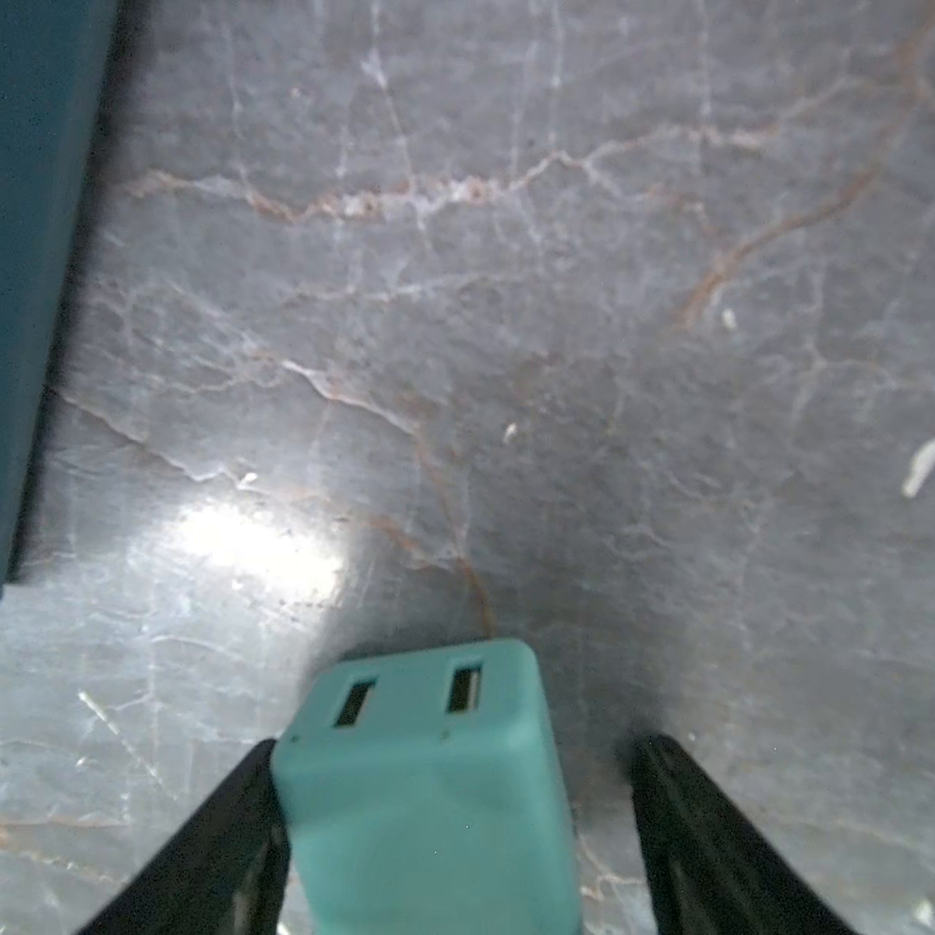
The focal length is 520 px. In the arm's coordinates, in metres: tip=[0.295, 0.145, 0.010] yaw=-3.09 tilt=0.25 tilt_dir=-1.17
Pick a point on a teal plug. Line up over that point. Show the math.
Teal plug: pixel (415, 757)
Where the gripper would land: (468, 764)
Gap right in the image ≈ -0.006 m
Gap up in the image ≈ 0.016 m
Image right, in the arm's axes = (cos(yaw), sin(yaw)) = (cos(-3.09), sin(-3.09)) = (-0.999, -0.052)
Image up, in the arm's axes = (-sin(yaw), cos(yaw)) = (0.052, -0.999)
Move = gap right · image right + gap up · image up = -0.006 · (-0.999, -0.052) + 0.016 · (0.052, -0.999) = (0.007, -0.016) m
Goal = tip + move = (0.295, 0.145) + (0.007, -0.016) = (0.302, 0.129) m
Distance to move = √(0.007² + (-0.016)²) = 0.017 m
Lined up already (within 0.02 m)? 0.017 < 0.02, so yes
